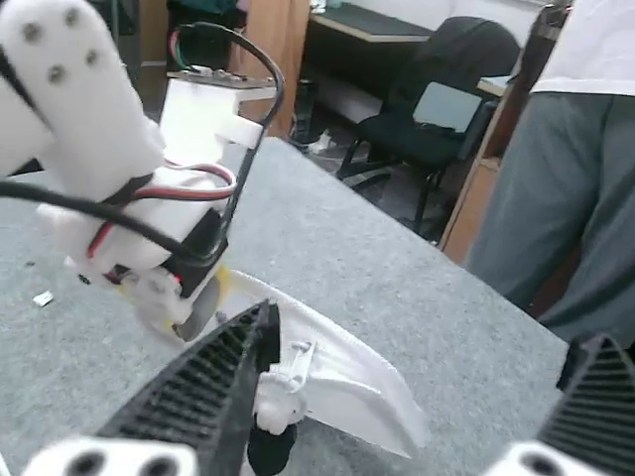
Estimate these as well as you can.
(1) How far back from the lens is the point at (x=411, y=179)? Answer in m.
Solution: 2.032m
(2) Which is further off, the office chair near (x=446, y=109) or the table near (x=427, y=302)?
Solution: the office chair
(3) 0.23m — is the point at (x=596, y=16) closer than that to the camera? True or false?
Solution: false
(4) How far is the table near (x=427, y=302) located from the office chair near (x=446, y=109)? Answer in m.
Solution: 1.421m
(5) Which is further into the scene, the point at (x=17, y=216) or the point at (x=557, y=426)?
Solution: the point at (x=17, y=216)
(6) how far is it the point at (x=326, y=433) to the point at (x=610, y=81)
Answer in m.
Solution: 0.545m
